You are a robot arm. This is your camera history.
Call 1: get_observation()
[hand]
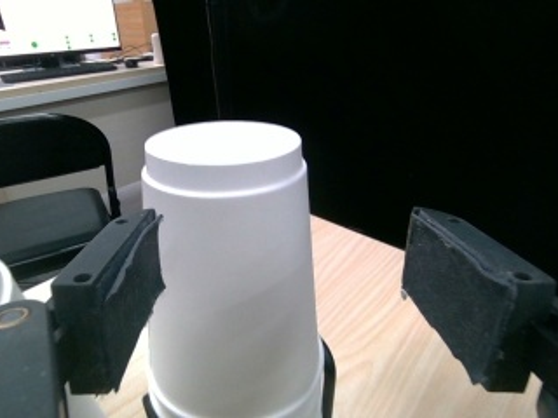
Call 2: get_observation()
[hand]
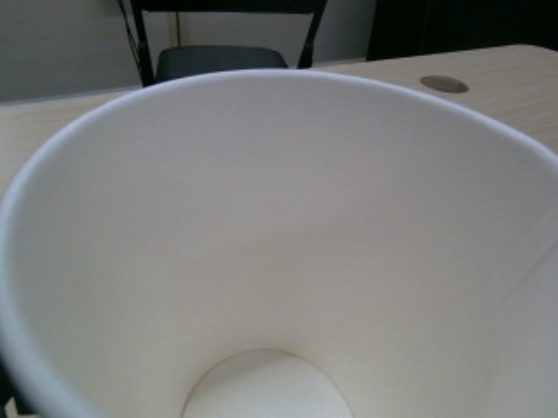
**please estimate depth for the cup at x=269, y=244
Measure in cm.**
10.4 centimetres from the camera.

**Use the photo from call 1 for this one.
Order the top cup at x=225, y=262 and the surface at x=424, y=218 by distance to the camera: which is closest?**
Looks like the surface at x=424, y=218.

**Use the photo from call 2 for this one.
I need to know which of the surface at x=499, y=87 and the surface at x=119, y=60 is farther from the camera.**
the surface at x=119, y=60

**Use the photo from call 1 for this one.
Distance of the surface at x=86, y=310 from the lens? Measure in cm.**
Roughly 6.5 centimetres.

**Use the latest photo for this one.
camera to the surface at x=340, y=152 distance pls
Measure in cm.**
Close to 9.7 centimetres.

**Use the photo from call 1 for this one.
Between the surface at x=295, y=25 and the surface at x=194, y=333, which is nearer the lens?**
Closer: the surface at x=194, y=333

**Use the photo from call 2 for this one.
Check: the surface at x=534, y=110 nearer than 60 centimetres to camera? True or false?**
True.

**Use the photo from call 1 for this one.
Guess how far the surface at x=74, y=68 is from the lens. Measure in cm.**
Its depth is about 150.3 centimetres.

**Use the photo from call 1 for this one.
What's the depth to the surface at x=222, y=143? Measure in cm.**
Maybe 14.2 centimetres.

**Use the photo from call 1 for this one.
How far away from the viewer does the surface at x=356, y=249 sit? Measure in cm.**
It's 53.0 centimetres away.

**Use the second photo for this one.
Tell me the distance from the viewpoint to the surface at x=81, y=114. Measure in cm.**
Maybe 30.0 centimetres.

